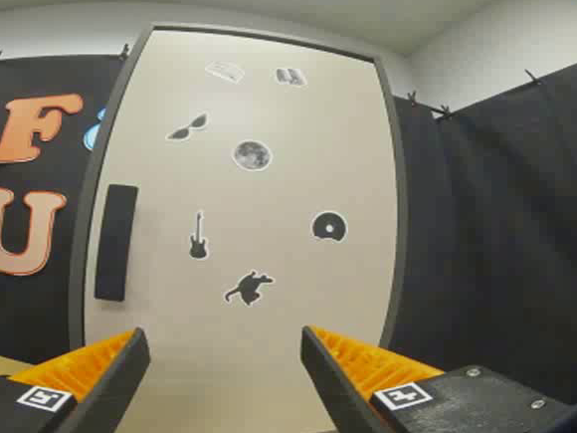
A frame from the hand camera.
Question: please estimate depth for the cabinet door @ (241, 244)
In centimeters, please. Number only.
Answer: 33.8

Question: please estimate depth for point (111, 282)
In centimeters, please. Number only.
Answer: 27.9

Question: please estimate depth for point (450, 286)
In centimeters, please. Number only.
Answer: 111.6

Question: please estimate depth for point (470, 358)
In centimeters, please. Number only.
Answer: 94.9

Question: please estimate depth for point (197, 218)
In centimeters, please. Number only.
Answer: 32.9

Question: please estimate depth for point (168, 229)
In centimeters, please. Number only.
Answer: 31.7

